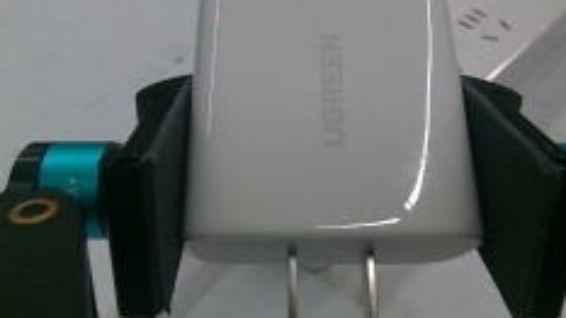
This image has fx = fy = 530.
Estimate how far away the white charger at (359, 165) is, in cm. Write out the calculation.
True size ≈ 4.7 cm
Endpoints: (190, 165), (470, 165)
Size in the image = 470 - 190 = 280 px
Distance = focal length * true size / size in the image = 530 * 4.7 / 280 = 8.9 cm
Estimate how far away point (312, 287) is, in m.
0.203
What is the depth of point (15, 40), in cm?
31.5
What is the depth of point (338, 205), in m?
0.085
